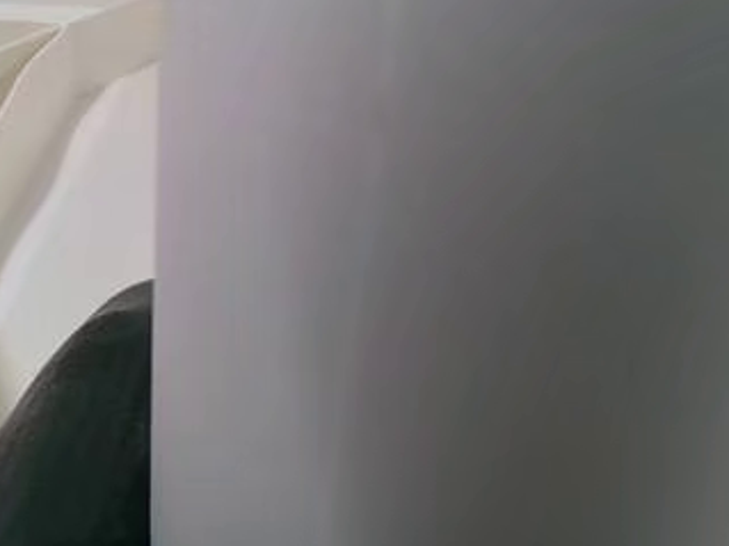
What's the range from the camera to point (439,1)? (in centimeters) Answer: 4.8 cm
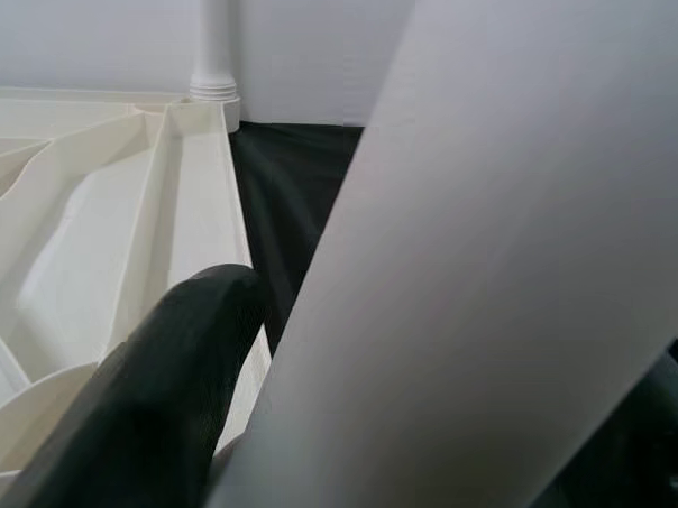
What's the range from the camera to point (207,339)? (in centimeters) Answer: 6.6 cm
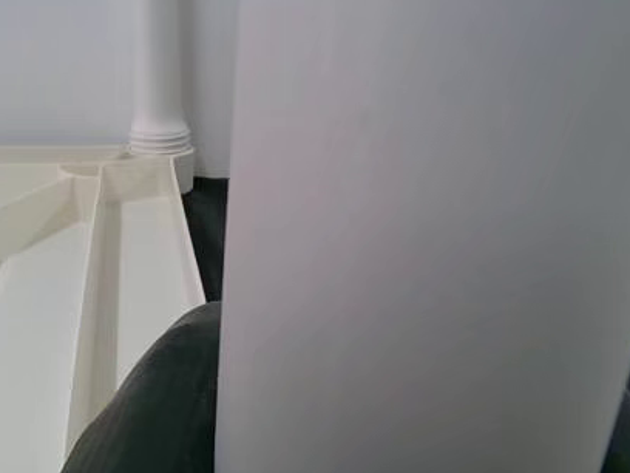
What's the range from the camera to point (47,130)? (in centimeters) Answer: 49.9 cm
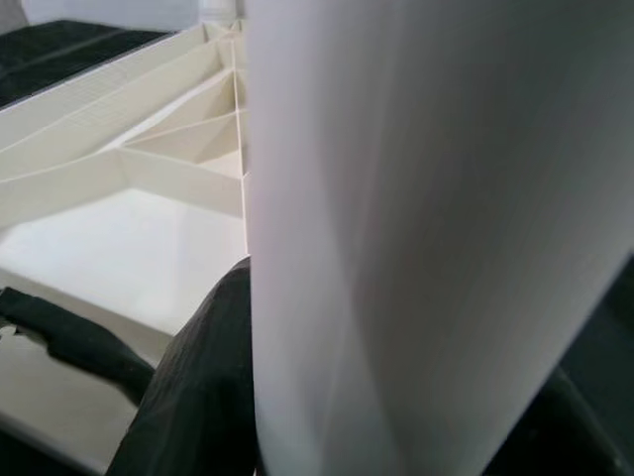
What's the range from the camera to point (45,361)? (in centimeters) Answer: 16.6 cm
